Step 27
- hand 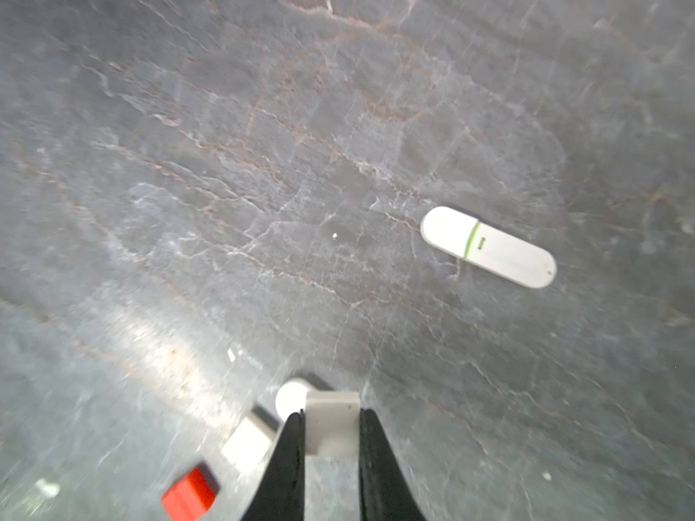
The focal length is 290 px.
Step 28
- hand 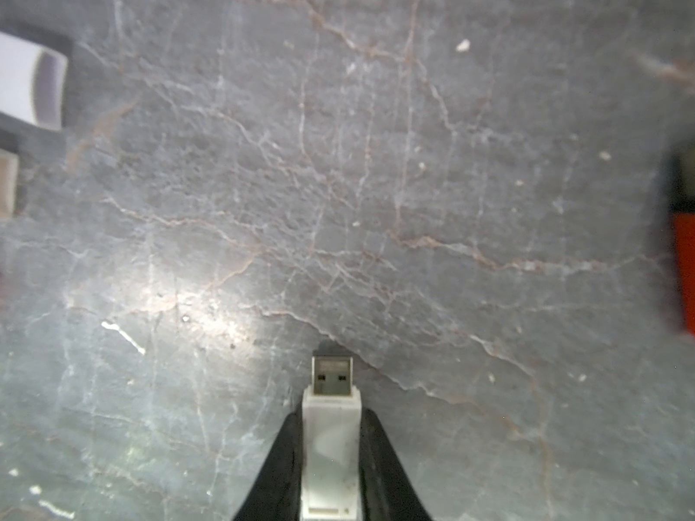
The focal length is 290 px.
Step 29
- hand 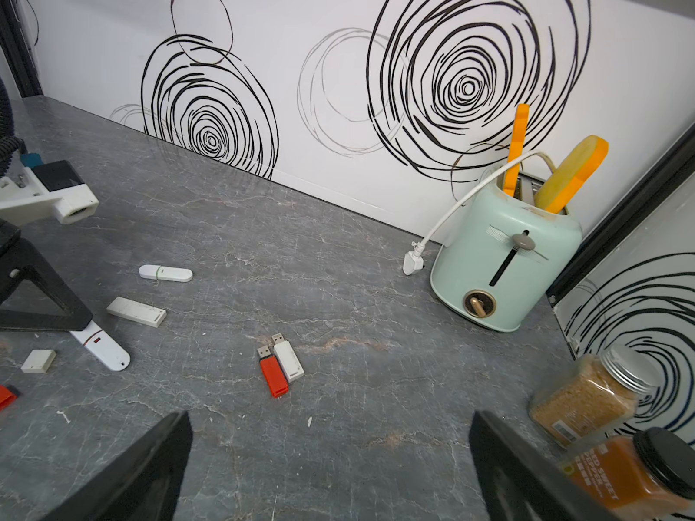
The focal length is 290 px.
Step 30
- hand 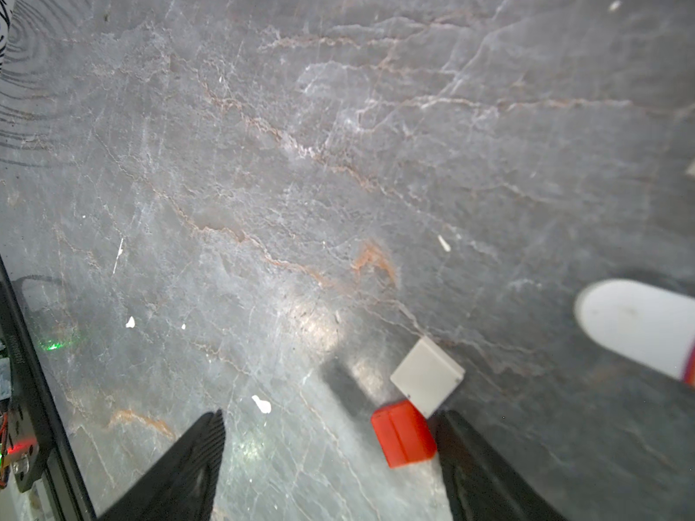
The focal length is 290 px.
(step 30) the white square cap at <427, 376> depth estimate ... 0.100 m.
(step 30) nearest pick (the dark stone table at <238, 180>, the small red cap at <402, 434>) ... The small red cap.
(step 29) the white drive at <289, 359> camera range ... 0.314 m.
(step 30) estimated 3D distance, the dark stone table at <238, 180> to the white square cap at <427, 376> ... 0.117 m.
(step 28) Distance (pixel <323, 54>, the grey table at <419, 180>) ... 0.039 m.
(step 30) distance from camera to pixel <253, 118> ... 0.137 m.
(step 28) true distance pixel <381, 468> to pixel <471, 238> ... 0.060 m.
